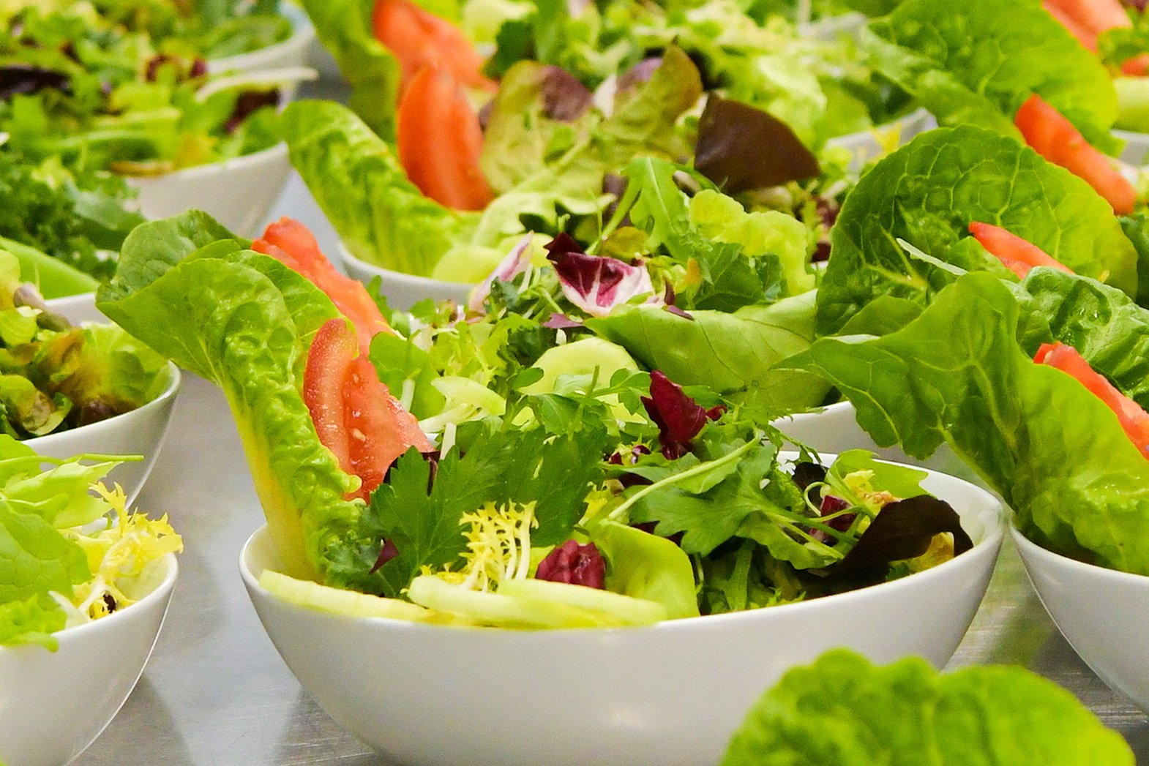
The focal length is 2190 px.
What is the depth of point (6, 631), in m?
0.448
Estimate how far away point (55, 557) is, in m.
0.481
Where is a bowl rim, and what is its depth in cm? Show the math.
Location: (681, 622)
Opposite edges: (251, 588), (997, 548)
Span in the image = sqrt((997 - 251)^2 + (588 - 548)^2) = 747 px
True span ≈ 16.1 cm
Distance = focal length * true span / span in the image = 2190 * 16.1 / 747 = 47.2 cm
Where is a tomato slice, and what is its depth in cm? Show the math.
Location: (356, 409)
Opposite edges: (320, 328), (386, 473)
Span in the image = sqrt((386 - 320)^2 + (473 - 328)^2) = 159 px
True span ≈ 3.7 cm
Distance = focal length * true span / span in the image = 2190 * 3.7 / 159 = 51.0 cm
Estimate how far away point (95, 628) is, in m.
0.457
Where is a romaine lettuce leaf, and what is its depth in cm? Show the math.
Location: (249, 369)
Opposite edges: (167, 221), (336, 582)
Span in the image = sqrt((336 - 167)^2 + (582 - 221)^2) = 399 px
True span ≈ 9.3 cm
Distance = focal length * true span / span in the image = 2190 * 9.3 / 399 = 51.0 cm
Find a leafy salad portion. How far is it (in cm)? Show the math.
Location: (506, 451)
Opposite edges: (106, 306), (967, 546)
Span in the image = sqrt((967 - 106)^2 + (546 - 306)^2) = 894 px
True span ≈ 20.0 cm
Distance = focal length * true span / span in the image = 2190 * 20.0 / 894 = 49.0 cm
